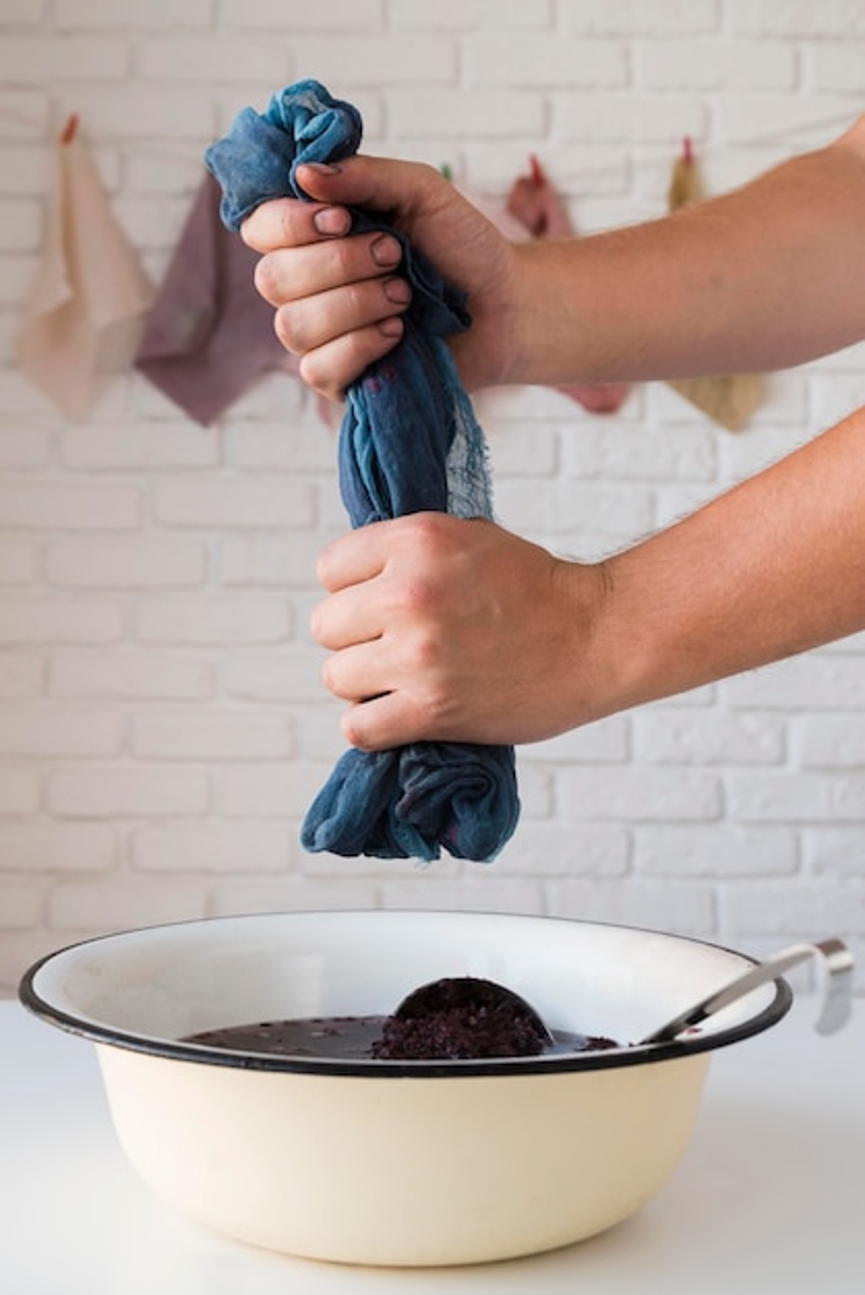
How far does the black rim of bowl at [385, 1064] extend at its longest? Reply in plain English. The real-world length of the black rim of bowl at [385, 1064] comes to approximately 11.6 inches.
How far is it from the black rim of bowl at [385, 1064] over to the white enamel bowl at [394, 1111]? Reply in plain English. Taking depth into account, the black rim of bowl at [385, 1064] and the white enamel bowl at [394, 1111] are 1.1 inches apart.
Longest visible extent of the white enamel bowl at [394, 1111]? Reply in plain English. Physically, the white enamel bowl at [394, 1111] is about 11.9 inches in length.
